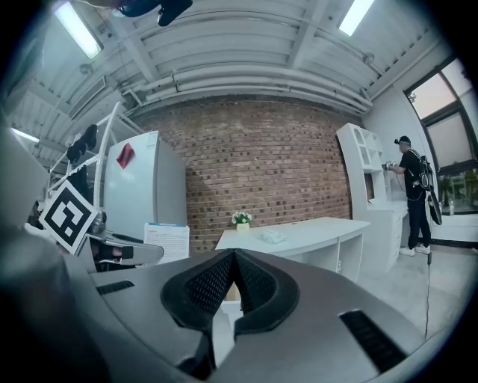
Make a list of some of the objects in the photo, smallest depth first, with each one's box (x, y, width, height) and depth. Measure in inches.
white refrigerator: [103, 132, 84, 110]; 22.0 in
white flower pot: [237, 223, 12, 9]; 39.6 in

